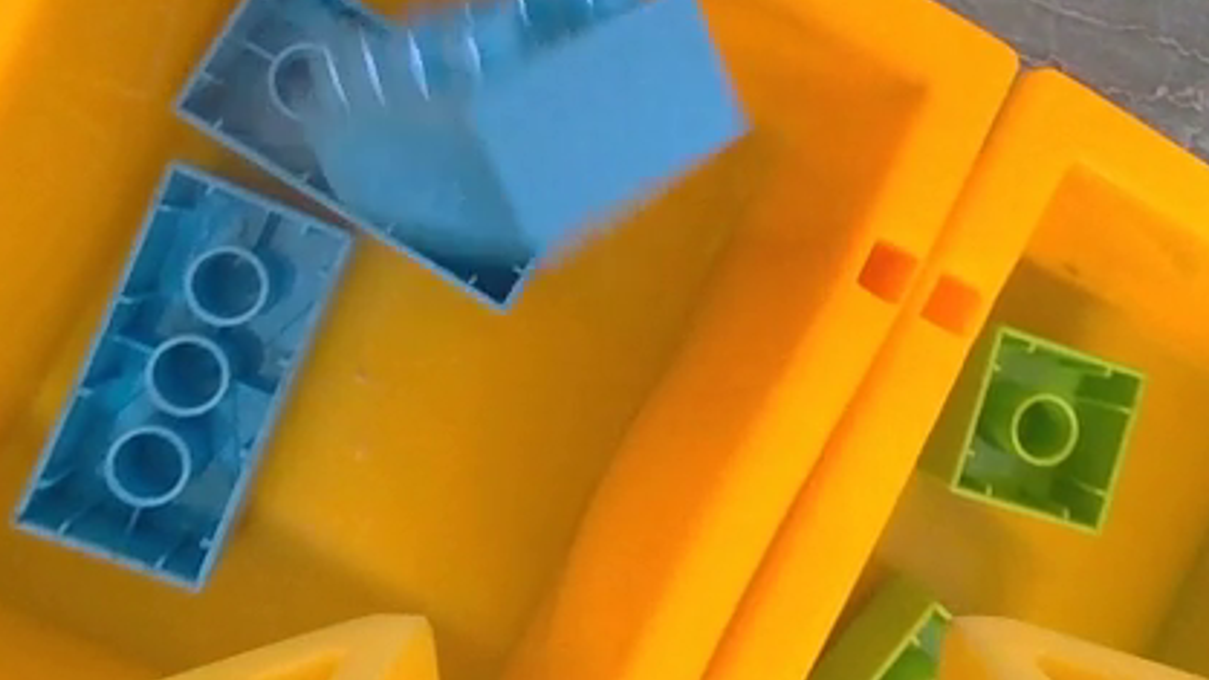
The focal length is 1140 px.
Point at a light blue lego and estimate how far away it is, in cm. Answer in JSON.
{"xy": [143, 476], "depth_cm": 18.4}
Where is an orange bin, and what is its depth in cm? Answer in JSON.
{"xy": [565, 476], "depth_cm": 21.7}
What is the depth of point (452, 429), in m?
0.214
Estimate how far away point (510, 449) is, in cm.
21.6
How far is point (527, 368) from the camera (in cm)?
21.6
